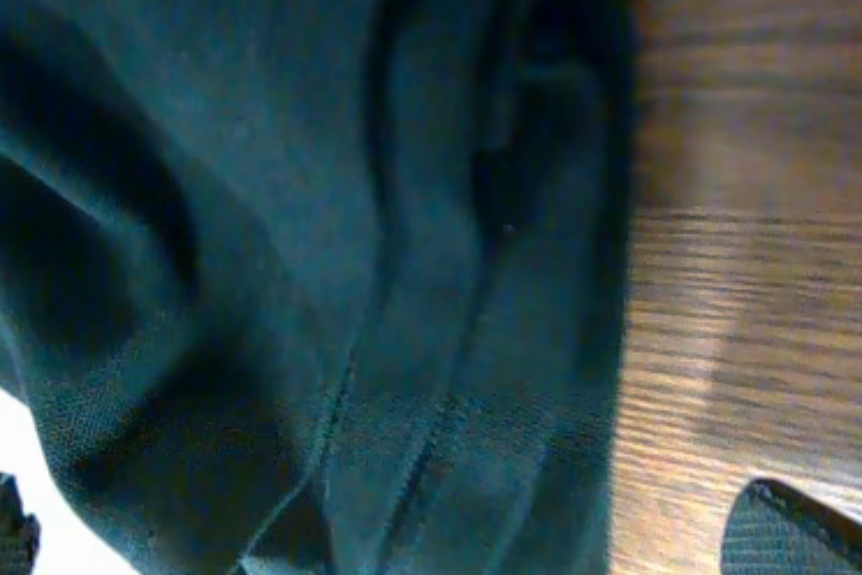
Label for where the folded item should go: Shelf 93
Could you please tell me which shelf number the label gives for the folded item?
Shelf 93
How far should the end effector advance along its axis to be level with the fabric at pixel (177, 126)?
4.8 centimeters
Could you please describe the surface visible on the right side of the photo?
It is a brown wooden surface with visible grain.
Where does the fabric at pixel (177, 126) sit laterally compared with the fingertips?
left: 3.3 centimeters
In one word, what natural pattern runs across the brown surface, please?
Grain
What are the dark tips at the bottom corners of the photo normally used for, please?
Gripping and picking things up
